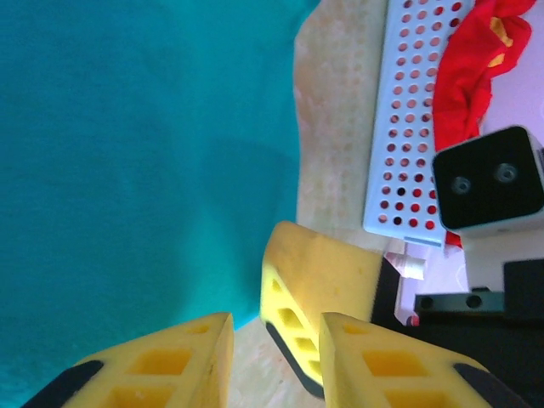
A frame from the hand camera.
**Estimate the distance from the camera to pixel column 214, row 66. Give it in inches.**
It's about 6.6 inches away.

**Determine whether pixel column 434, row 89 is positioned farther from the camera than pixel column 201, row 206.**
Yes

**Can you measure pixel column 434, row 89 to pixel column 266, row 142 in inches?**
7.3 inches

